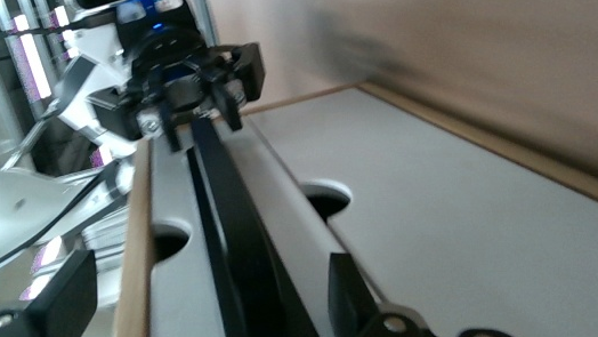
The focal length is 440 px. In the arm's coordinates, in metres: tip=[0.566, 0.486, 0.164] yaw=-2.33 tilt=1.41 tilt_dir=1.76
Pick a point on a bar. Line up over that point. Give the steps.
Bar: pixel (232, 230)
Spot straight below the gripper: (590, 147)
Gap right in the image ≈ -0.004 m
Gap up in the image ≈ 0.023 m (as if seen from straight overhead; perspective puts the point's pixel below the landing spot)
Image right, in the arm's axes = (cos(yaw), sin(yaw)) = (cos(-2.33), sin(-2.33)) = (-0.688, -0.725)
Image up, in the arm's axes = (-sin(yaw), cos(yaw)) = (0.725, -0.688)
Move = gap right × image right + gap up × image up = -0.004 × (-0.688, -0.725) + 0.023 × (0.725, -0.688) = (0.019, -0.013) m
New position = tip + move = (0.566, 0.486) + (0.019, -0.013) = (0.585, 0.473) m
Distance to move = √(0.019² + (-0.013)²) = 0.023 m
Lined up before moving (within 0.02 m)? 0.023 ≥ 0.02, so no
